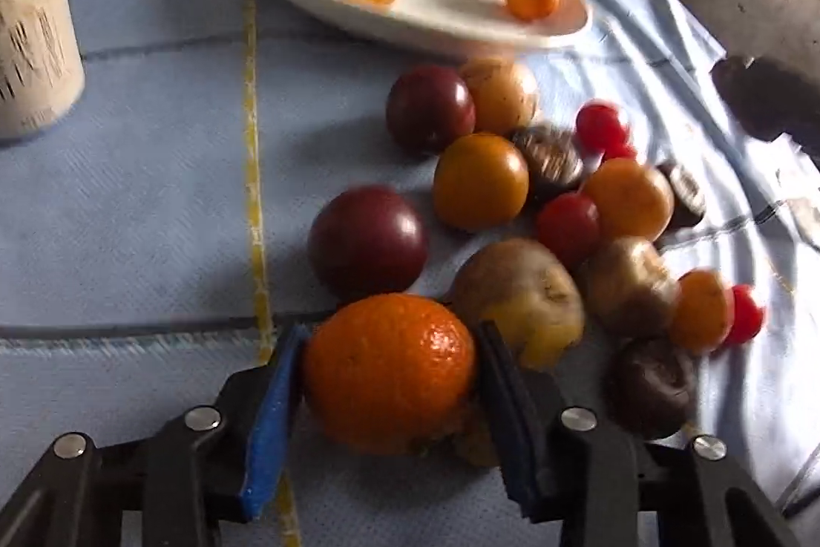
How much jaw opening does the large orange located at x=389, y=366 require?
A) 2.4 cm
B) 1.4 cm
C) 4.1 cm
C

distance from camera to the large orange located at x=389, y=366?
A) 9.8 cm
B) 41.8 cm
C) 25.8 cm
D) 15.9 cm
A

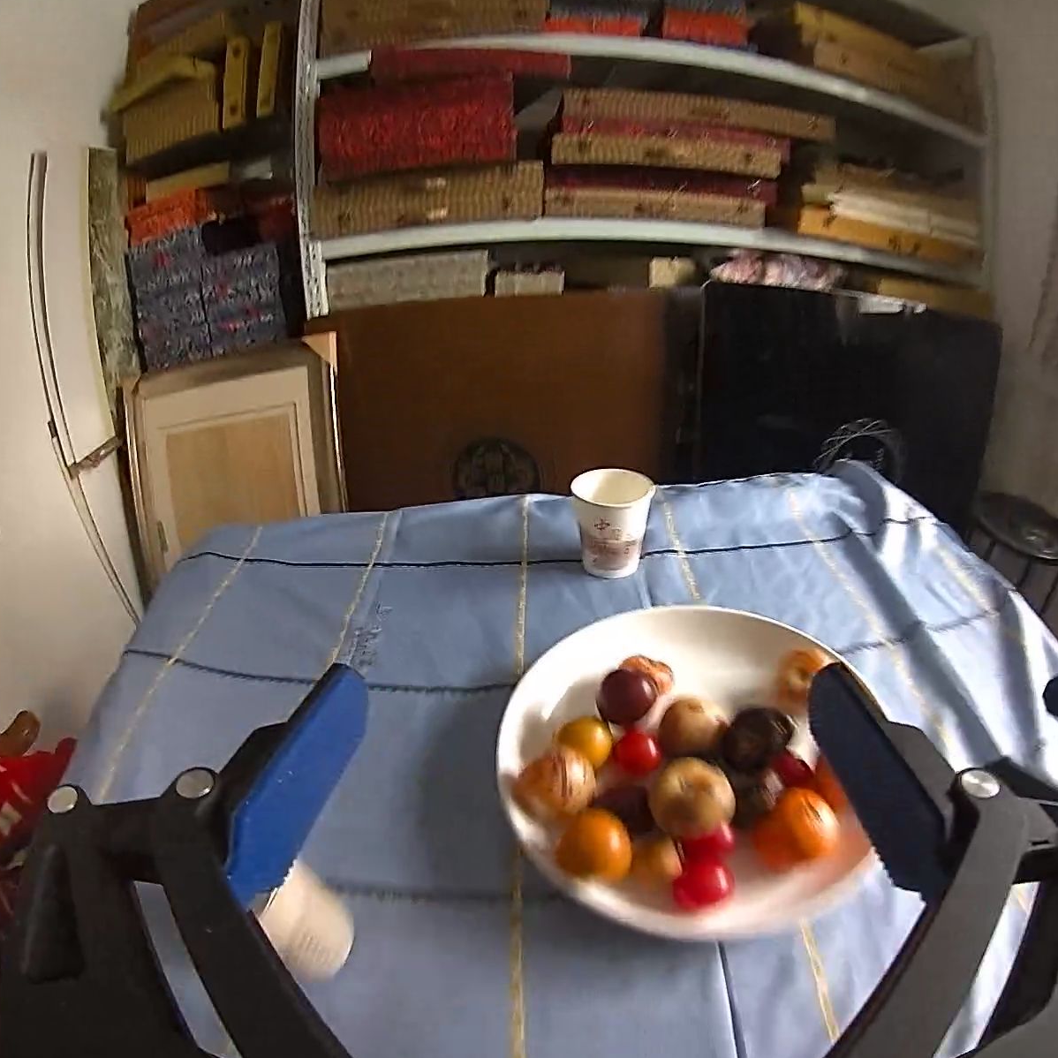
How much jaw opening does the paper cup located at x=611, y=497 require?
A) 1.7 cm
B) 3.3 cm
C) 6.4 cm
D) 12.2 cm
C

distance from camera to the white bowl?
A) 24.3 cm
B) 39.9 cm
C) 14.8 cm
B

